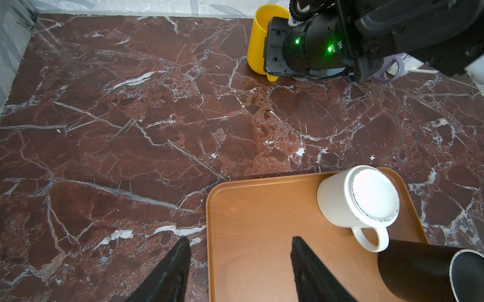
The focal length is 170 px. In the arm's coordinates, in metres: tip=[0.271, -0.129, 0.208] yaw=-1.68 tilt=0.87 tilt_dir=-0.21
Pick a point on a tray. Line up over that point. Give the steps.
Tray: at (262, 234)
Spot straight below the gripper: (225, 233)
Gap right in the picture ≈ 0.062 m
Gap up in the picture ≈ -0.002 m
Picture right, in the arm's axes = (cos(yaw), sin(yaw)) = (cos(-1.68), sin(-1.68)) = (-0.109, -0.994)
Picture up, in the arm's axes = (-sin(yaw), cos(yaw)) = (0.994, -0.109)
Move = gap right · picture right + gap up · picture up = 0.062 · (-0.109, -0.994) + (-0.002) · (0.994, -0.109) = (-0.009, -0.061) m
Goal = tip + move = (0.271, -0.129) + (-0.009, -0.061) = (0.262, -0.190) m
Length of the move = √((-0.009)² + (-0.061)²) = 0.062 m
Lined up before moving (within 0.02 m)? 0.062 ≥ 0.02, so no
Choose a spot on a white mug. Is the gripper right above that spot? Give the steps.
White mug: at (340, 201)
Spot straight below the gripper: (225, 233)
Gap right in the picture ≈ 0.166 m
Gap up in the picture ≈ 0.041 m
Picture right, in the arm's axes = (cos(yaw), sin(yaw)) = (cos(-1.68), sin(-1.68)) = (-0.109, -0.994)
Picture up, in the arm's axes = (-sin(yaw), cos(yaw)) = (0.994, -0.109)
Move = gap right · picture right + gap up · picture up = 0.166 · (-0.109, -0.994) + 0.041 · (0.994, -0.109) = (0.023, -0.169) m
Goal = tip + move = (0.271, -0.129) + (0.023, -0.169) = (0.294, -0.298) m
Length of the move = √(0.023² + (-0.169)²) = 0.171 m
Lined up (within 0.02 m)? 0.171 ≥ 0.02, so no
